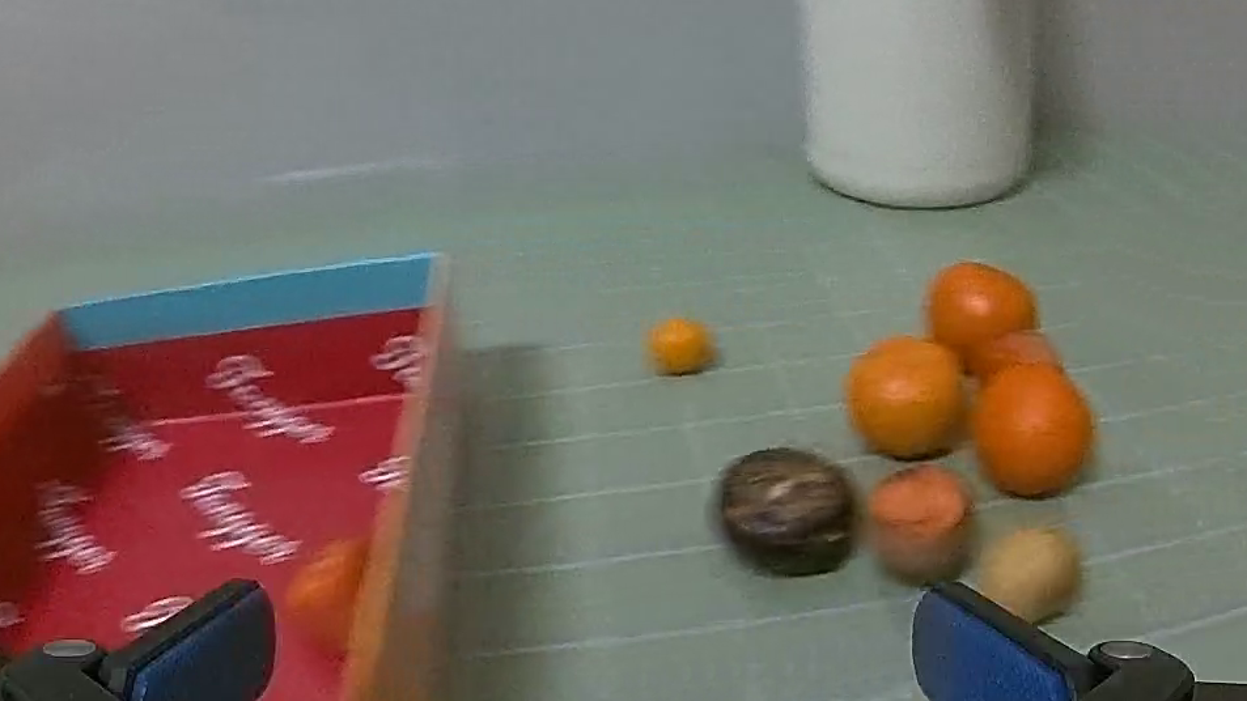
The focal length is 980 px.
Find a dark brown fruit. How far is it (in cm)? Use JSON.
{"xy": [783, 504], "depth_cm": 26.5}
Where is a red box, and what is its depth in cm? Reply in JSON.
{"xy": [165, 445], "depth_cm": 36.3}
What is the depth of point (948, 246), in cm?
45.0
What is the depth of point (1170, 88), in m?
0.584
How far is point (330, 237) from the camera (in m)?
0.559
